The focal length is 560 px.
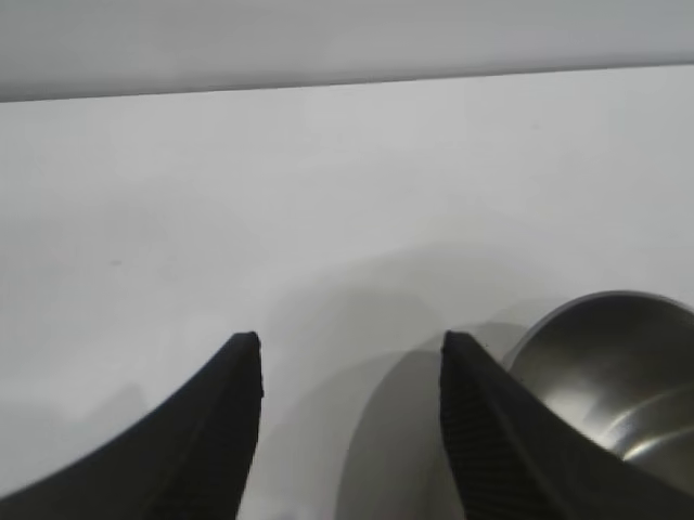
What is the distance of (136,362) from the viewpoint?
247 millimetres

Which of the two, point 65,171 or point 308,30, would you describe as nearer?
point 65,171

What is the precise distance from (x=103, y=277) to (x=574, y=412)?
254 millimetres

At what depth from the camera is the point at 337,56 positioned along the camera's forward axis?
0.39 meters

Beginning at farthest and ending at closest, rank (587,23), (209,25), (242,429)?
(587,23), (209,25), (242,429)

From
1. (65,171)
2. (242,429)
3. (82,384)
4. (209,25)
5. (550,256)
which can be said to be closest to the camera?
(242,429)

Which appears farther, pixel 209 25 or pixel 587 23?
pixel 587 23

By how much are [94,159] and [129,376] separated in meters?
0.11

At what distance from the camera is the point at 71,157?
27.8 centimetres

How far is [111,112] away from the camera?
29.9 cm

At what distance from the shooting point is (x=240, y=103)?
338 mm

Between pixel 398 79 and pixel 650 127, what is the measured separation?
0.25 metres

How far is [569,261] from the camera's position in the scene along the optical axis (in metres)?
0.39

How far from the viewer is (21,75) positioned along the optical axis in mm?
295

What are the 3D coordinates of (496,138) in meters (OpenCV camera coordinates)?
(0.106, -0.081, 0.422)

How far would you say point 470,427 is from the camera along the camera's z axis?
0.326ft

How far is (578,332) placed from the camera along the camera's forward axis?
11.25 inches

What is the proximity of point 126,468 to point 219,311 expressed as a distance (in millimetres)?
207

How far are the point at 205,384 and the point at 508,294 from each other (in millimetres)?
290

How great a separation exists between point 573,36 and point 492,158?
0.17m

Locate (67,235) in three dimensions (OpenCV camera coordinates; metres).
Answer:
(-0.134, -0.004, 0.259)

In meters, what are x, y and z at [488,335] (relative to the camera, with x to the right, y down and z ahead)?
(0.080, 0.055, 0.336)

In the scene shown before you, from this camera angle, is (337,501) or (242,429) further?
(337,501)
